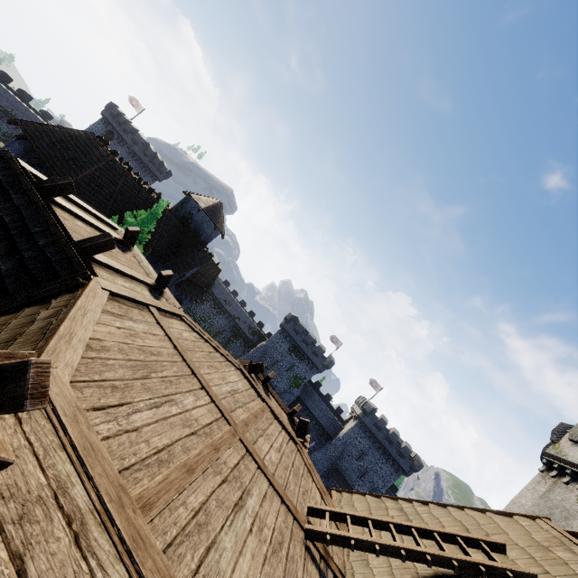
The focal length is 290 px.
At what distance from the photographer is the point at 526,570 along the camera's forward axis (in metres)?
3.79

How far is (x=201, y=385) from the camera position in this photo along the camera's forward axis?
16.4 feet

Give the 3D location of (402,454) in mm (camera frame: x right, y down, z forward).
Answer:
(17391, 25428, 44344)

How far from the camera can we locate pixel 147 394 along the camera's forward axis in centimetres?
347

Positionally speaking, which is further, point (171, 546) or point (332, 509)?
point (332, 509)

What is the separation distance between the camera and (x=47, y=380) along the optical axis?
179 cm

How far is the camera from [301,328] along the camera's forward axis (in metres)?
50.7

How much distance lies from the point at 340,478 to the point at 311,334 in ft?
73.7

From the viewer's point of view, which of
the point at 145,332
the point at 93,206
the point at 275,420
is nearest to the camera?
the point at 145,332

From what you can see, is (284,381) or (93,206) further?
(284,381)

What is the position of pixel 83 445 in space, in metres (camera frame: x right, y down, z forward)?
(-1.53, 1.17, 2.16)

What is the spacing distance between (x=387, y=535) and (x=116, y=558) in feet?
17.9

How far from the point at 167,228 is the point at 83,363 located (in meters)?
27.6

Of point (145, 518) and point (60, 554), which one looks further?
point (145, 518)

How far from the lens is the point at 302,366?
5006cm

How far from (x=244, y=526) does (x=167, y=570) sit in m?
1.43

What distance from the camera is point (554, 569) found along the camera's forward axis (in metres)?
4.12

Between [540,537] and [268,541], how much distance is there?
4784 millimetres

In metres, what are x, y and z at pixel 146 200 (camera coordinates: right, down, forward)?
(-11.94, -7.39, 24.27)

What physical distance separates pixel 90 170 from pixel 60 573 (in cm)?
2269

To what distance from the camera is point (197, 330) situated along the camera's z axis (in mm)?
7039

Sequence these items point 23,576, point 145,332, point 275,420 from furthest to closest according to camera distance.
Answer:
point 275,420, point 145,332, point 23,576

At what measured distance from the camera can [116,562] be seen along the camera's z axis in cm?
182
